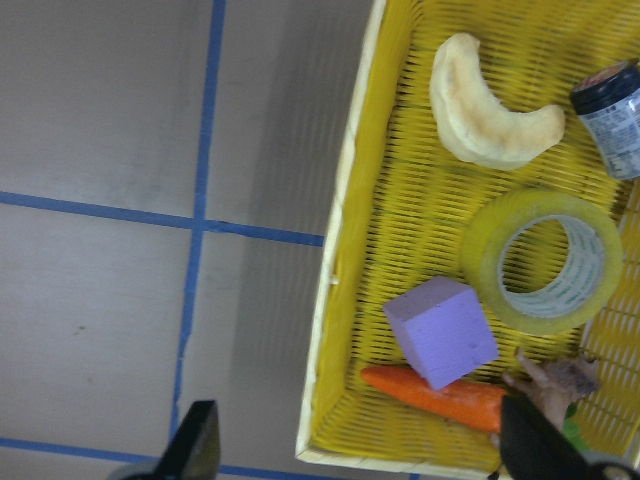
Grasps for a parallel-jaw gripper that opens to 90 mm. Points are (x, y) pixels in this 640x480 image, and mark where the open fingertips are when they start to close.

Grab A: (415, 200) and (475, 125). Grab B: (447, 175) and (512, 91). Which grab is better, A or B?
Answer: B

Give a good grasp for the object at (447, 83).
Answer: [[444, 168], [503, 88]]

